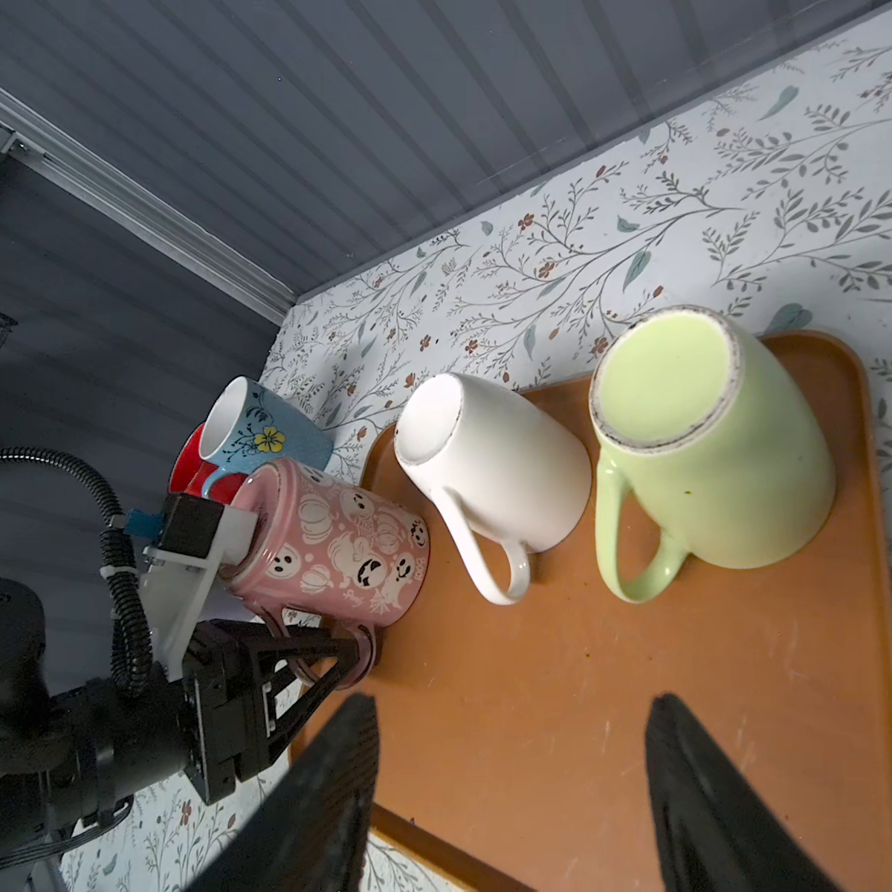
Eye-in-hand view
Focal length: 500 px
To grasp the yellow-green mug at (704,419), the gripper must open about 8.5 cm.
